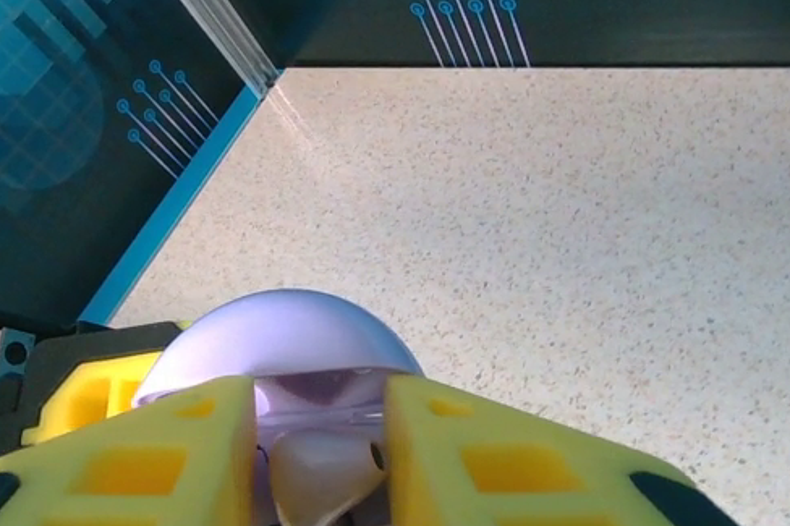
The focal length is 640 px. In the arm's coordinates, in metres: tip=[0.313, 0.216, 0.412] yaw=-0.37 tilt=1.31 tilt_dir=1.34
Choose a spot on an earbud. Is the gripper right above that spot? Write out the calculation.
Earbud: at (314, 481)
Spot straight below the gripper: (317, 406)
Error right in the image ≈ -0.003 m
Error up in the image ≈ -0.009 m
Image right, in the arm's axes = (cos(yaw), sin(yaw)) = (cos(-0.37), sin(-0.37)) = (0.932, -0.362)
Image up, in the arm's axes = (-sin(yaw), cos(yaw)) = (0.362, 0.932)
Move = error right × image right + error up × image up = -0.003 × (0.932, -0.362) + (-0.009) × (0.362, 0.932) = (-0.006, -0.007) m
Target = tip + move = (0.313, 0.216) + (-0.006, -0.007) = (0.307, 0.209) m
Distance to move = √((-0.006)² + (-0.007)²) = 0.009 m
Lined up (within 0.02 m)? 0.009 < 0.02, so yes
